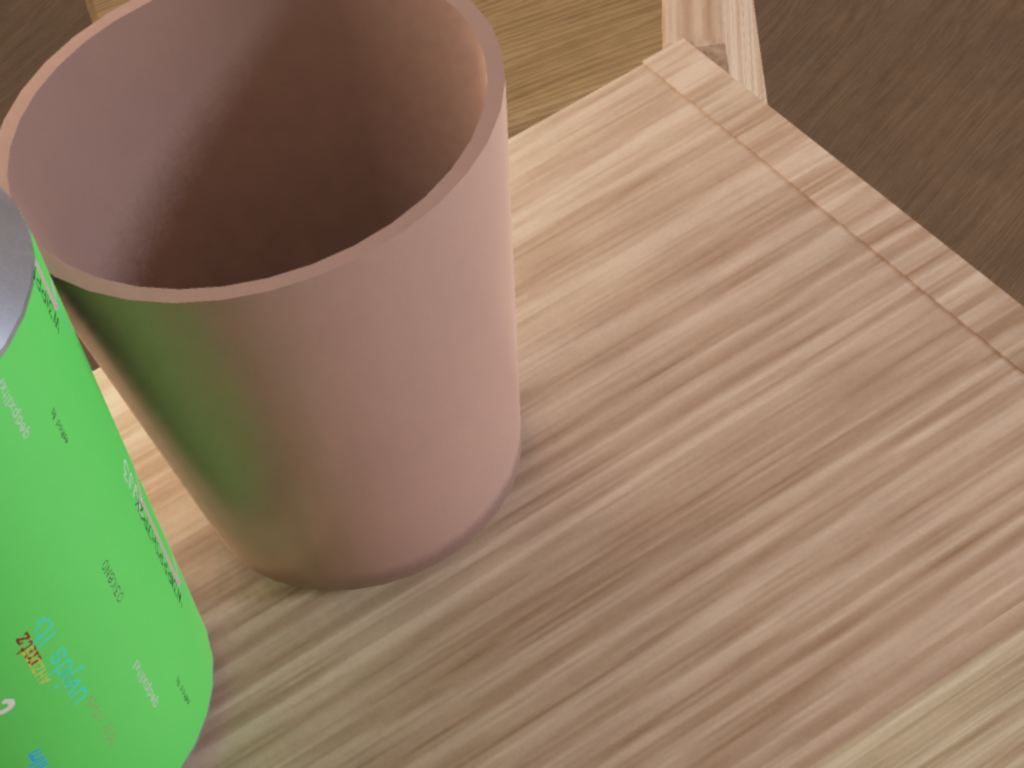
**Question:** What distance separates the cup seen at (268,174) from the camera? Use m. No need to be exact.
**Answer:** 0.46 m

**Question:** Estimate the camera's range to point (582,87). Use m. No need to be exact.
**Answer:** 1.77 m

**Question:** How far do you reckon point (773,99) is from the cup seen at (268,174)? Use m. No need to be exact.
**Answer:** 2.01 m

